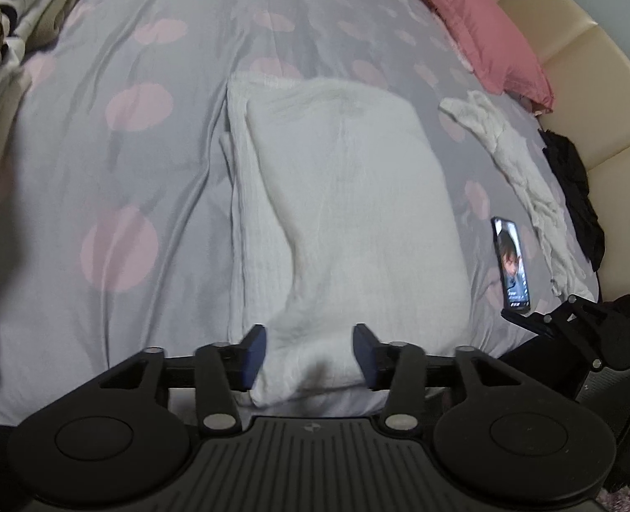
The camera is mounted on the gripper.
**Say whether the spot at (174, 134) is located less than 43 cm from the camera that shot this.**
Yes.

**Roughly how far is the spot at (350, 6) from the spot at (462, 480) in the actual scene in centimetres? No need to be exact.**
72

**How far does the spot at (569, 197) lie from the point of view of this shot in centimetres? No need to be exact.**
67

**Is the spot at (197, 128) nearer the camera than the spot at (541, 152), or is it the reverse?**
spot at (197, 128)

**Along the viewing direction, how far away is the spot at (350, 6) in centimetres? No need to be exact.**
49

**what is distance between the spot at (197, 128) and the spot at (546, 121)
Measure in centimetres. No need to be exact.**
116

